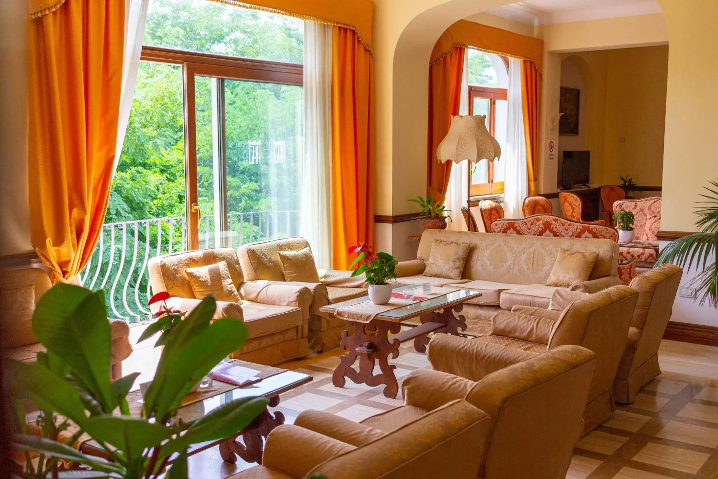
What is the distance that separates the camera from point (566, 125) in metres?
10.8

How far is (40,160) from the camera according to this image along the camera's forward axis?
13.9 ft

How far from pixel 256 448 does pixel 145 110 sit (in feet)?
10.0

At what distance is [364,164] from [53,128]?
3.29 meters

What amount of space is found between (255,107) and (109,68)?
1.71m

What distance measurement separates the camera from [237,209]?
6039 millimetres

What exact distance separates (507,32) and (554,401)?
7268 millimetres

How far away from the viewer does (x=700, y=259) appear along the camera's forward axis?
5555 millimetres

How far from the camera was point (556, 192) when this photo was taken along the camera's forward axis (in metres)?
10.1

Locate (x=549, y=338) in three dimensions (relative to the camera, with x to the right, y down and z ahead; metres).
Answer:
(0.95, 0.49, 3.40)

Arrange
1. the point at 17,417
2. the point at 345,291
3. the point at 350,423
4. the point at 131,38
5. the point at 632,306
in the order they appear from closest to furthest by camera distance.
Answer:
1. the point at 17,417
2. the point at 350,423
3. the point at 632,306
4. the point at 131,38
5. the point at 345,291

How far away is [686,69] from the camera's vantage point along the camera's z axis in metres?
5.68

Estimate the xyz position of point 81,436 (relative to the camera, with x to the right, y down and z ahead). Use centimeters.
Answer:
(-108, 77, 266)

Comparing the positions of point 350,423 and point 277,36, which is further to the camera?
point 277,36

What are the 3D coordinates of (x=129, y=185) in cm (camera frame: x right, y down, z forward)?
(-180, -43, 537)

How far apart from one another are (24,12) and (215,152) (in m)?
2.18

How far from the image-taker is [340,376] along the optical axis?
181 inches

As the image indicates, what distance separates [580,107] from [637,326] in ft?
25.7

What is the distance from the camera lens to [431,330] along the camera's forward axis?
17.0ft

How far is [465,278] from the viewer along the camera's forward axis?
635cm

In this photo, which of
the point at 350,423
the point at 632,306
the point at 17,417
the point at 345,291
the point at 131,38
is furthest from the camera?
the point at 345,291

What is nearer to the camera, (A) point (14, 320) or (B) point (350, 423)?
(B) point (350, 423)

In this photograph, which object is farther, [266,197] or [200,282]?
[266,197]
